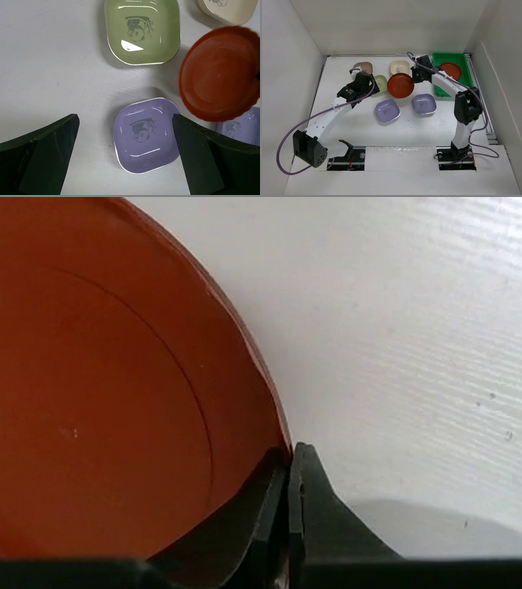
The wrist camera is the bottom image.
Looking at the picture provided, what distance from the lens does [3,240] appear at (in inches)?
6.31

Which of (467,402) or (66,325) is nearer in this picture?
(66,325)

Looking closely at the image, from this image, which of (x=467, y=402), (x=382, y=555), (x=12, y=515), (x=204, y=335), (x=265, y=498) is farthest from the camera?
(x=467, y=402)

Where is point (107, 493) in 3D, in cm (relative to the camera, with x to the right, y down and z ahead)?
(-4.9, 3.2, 18.2)

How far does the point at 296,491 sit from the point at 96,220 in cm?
9.0

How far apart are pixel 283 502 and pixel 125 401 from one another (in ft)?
0.255

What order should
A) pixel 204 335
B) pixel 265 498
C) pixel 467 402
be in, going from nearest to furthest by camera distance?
pixel 265 498
pixel 204 335
pixel 467 402

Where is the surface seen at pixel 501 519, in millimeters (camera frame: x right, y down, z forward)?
(103, 54, 228)

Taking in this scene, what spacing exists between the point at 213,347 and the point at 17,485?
94 mm

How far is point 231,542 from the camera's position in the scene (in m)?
0.085

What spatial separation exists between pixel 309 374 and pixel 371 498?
6.1 centimetres

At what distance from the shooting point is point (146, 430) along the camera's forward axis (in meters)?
0.169

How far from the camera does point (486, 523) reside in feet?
0.757

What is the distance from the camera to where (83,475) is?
0.602 ft

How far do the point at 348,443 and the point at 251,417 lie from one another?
9.6 cm

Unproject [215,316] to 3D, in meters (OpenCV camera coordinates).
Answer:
(-0.012, -0.020, 0.147)

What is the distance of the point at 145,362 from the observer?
16.1 centimetres

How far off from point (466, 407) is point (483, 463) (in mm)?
25

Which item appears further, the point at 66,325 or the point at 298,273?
the point at 298,273

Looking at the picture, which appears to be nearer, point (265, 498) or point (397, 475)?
point (265, 498)

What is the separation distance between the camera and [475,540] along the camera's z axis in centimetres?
23.4

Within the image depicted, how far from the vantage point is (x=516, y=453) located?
8.71 inches

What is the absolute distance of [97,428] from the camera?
175 millimetres
